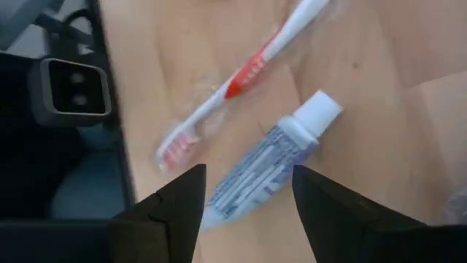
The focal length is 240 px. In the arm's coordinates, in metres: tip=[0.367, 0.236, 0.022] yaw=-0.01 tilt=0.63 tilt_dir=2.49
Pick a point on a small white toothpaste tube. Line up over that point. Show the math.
Small white toothpaste tube: pixel (257, 178)
Going straight down, the gripper lands at: (263, 169)
Gap right in the image ~ -0.003 m
Gap up in the image ~ -0.004 m
Image right, in the arm's axes = (cos(yaw), sin(yaw)) = (cos(-0.01), sin(-0.01)) = (1.000, -0.010)
Image up, in the arm's axes = (-sin(yaw), cos(yaw)) = (0.010, 1.000)
Move = gap right * image right + gap up * image up = -0.003 * (1.000, -0.010) + (-0.004) * (0.010, 1.000) = (-0.003, -0.004) m
New position = tip + move = (0.367, 0.236) + (-0.003, -0.004) = (0.364, 0.232) m
Distance to move = sqrt((-0.003)**2 + (-0.004)**2) = 0.005 m
Lined up already (within 0.02 m)? 0.005 < 0.02, so yes
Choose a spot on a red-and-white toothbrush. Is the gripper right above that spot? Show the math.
Red-and-white toothbrush: pixel (176, 150)
Going straight down, the gripper lands at: (263, 169)
Gap right in the image ~ -0.075 m
Gap up in the image ~ 0.006 m
Image right, in the arm's axes = (cos(yaw), sin(yaw)) = (cos(-0.01), sin(-0.01)) = (1.000, -0.010)
Image up, in the arm's axes = (-sin(yaw), cos(yaw)) = (0.010, 1.000)
Move = gap right * image right + gap up * image up = -0.075 * (1.000, -0.010) + 0.006 * (0.010, 1.000) = (-0.075, 0.007) m
New position = tip + move = (0.367, 0.236) + (-0.075, 0.007) = (0.292, 0.243) m
Distance to move = sqrt((-0.075)**2 + 0.007**2) = 0.075 m
Lined up (within 0.02 m)? 0.075 >= 0.02, so no
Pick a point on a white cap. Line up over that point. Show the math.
White cap: pixel (315, 115)
Going straight down, the gripper lands at: (263, 169)
Gap right in the image ~ 0.024 m
Gap up in the image ~ 0.027 m
Image right, in the arm's axes = (cos(yaw), sin(yaw)) = (cos(-0.01), sin(-0.01)) = (1.000, -0.010)
Image up, in the arm's axes = (-sin(yaw), cos(yaw)) = (0.010, 1.000)
Move = gap right * image right + gap up * image up = 0.024 * (1.000, -0.010) + 0.027 * (0.010, 1.000) = (0.024, 0.027) m
New position = tip + move = (0.367, 0.236) + (0.024, 0.027) = (0.391, 0.263) m
Distance to move = sqrt(0.024**2 + 0.027**2) = 0.036 m
Lined up already (within 0.02 m)? 0.036 >= 0.02, so no
